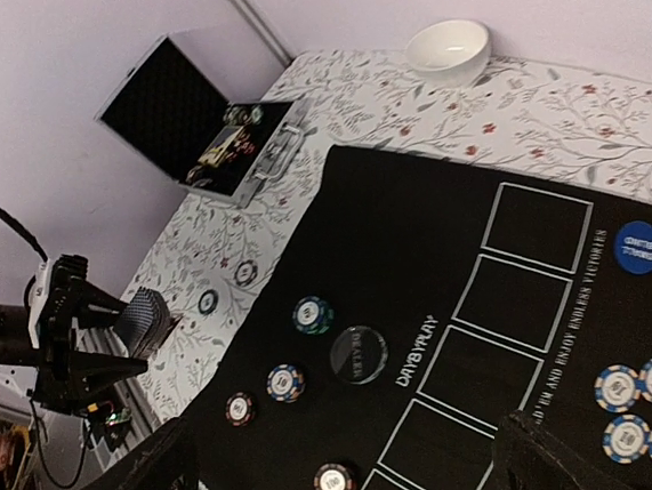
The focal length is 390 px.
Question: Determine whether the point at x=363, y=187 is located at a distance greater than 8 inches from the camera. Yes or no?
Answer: yes

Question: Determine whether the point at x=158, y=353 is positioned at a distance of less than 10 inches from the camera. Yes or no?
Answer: no

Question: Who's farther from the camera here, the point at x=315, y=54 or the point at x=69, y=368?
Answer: point at x=315, y=54

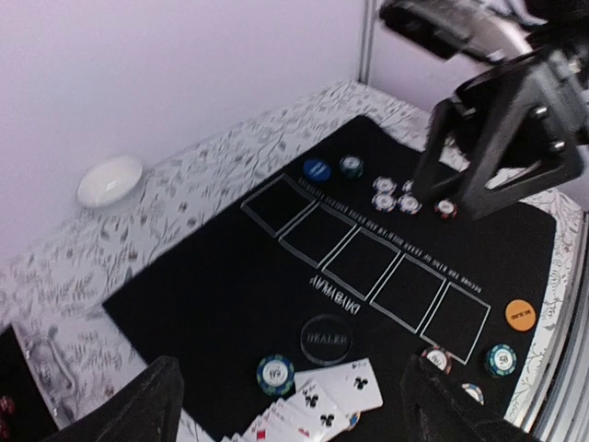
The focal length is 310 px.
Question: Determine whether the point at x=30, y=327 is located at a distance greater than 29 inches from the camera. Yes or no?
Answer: no

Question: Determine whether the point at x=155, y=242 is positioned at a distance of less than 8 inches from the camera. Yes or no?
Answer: no

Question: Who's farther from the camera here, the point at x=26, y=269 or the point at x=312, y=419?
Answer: point at x=26, y=269

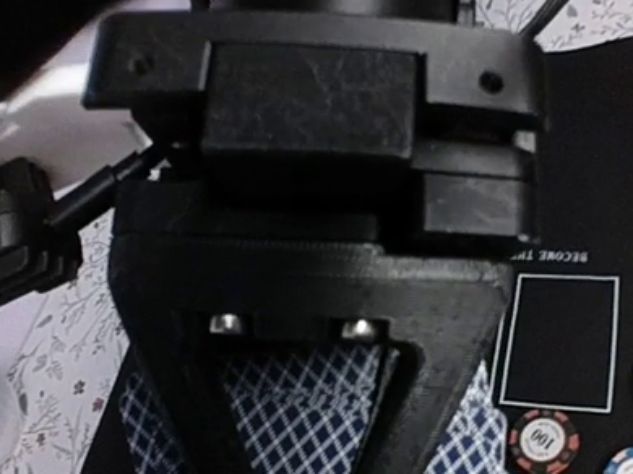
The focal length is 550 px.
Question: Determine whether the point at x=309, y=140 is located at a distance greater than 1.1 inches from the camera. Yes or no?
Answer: yes

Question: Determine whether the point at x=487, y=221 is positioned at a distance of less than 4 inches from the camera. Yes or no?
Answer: yes

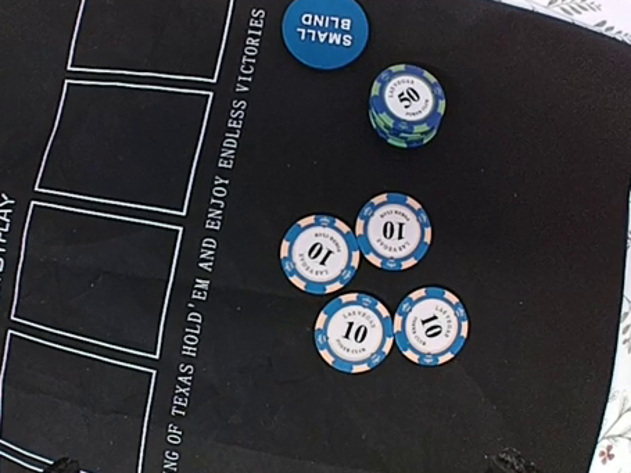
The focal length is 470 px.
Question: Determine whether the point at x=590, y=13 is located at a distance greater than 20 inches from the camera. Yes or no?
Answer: no

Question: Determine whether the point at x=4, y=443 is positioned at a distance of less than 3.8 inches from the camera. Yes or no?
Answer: no

